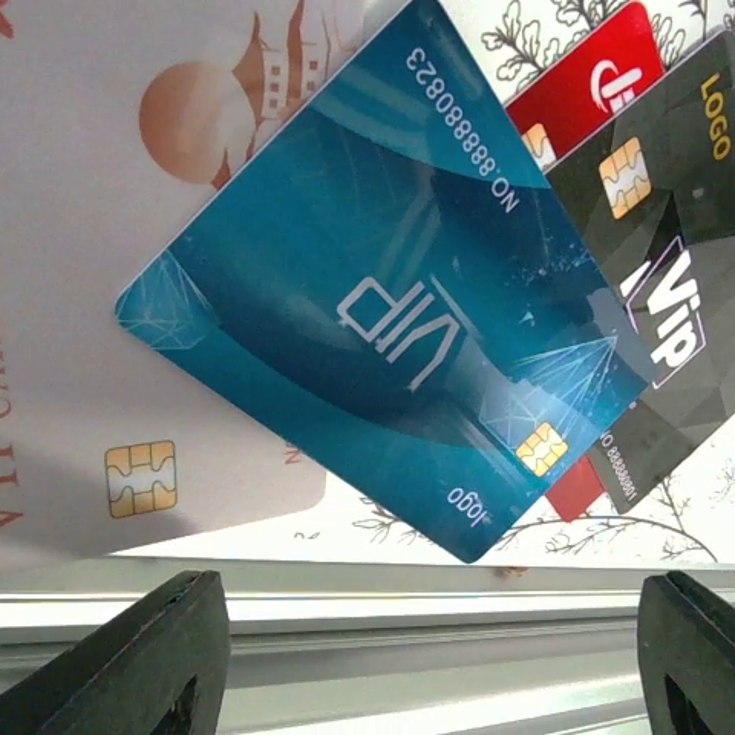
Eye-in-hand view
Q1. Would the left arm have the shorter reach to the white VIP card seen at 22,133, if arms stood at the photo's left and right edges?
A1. yes

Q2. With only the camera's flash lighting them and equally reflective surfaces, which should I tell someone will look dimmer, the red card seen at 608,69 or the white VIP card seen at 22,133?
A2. the red card

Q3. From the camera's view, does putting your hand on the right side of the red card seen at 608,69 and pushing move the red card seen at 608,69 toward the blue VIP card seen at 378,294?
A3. yes

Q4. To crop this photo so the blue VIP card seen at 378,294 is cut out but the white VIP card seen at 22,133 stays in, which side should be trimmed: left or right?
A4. right

